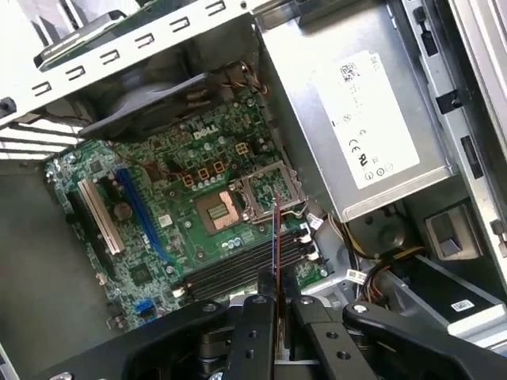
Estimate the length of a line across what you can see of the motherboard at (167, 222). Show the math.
Actual span ~ 24.8 cm
Opposite edges: (86, 250), (297, 180)
Span in pixels = sqrt((297 - 86)**2 + (250 - 180)**2) = 222 px
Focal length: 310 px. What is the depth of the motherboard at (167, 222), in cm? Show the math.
Distance from the camera = focal length * actual span / span in pixels = 310 * 24.8 / 222 = 34.6 cm
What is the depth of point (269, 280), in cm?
15.0
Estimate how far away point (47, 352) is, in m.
0.261
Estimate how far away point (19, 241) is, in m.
0.280
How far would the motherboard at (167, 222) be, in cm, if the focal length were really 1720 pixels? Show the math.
Distance from the camera = focal length * actual span / span in pixels = 1720 * 24.8 / 222 = 192.1 cm
